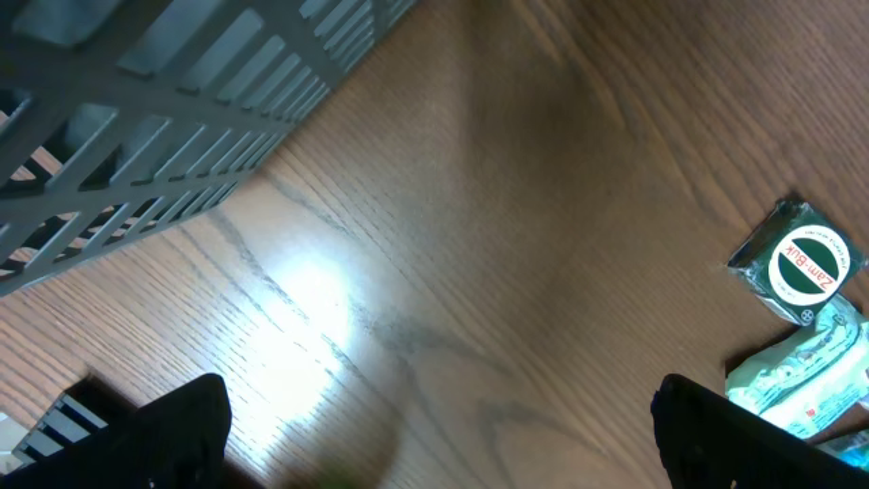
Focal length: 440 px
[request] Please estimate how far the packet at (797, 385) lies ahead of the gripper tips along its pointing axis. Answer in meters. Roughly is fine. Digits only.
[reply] 0.16
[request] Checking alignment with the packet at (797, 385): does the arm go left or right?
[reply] right
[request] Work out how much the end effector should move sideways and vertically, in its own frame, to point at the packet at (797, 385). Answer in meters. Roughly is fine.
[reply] 0.25 right, 0.15 down
